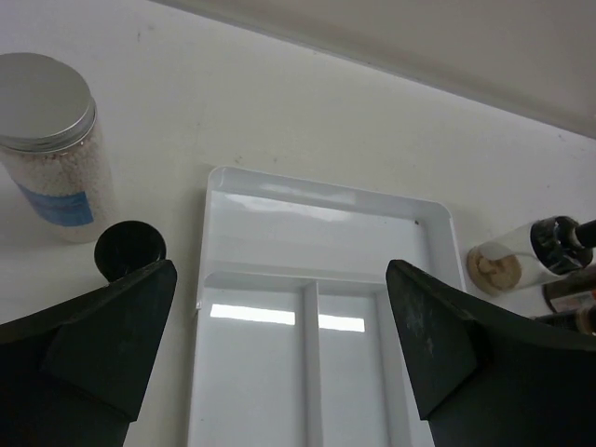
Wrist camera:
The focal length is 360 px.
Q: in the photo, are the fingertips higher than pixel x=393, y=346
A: Yes.
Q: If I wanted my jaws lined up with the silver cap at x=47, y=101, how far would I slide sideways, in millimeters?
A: About 127mm left.
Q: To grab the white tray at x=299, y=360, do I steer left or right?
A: Right, judging by the image.
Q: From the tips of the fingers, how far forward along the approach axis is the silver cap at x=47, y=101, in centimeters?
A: 9.3cm.
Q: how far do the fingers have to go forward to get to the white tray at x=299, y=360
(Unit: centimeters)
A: 3.4cm along the approach axis.
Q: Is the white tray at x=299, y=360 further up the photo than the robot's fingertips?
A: No.
